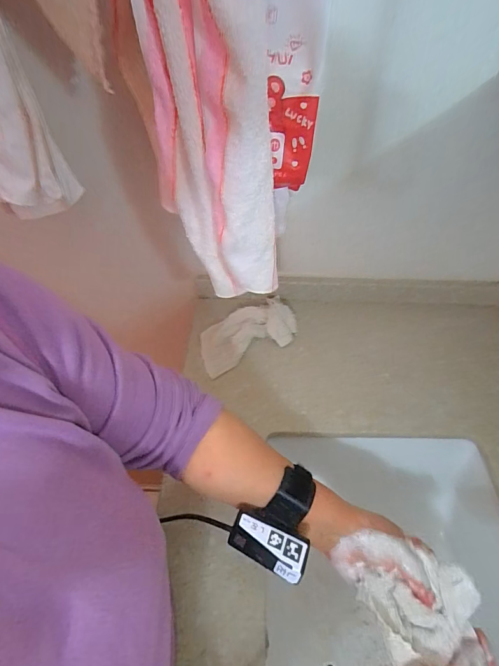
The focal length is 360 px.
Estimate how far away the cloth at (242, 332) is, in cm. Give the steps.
Edges: (201, 355), (294, 312)
Physical size: about 17.2 cm
Size in the image = sqrt((294 - 201)^2 + (355 - 312)^2) = 102 px
Distance = focal length * physical size / size in the image = 360 * 17.2 / 102 = 60.7 cm
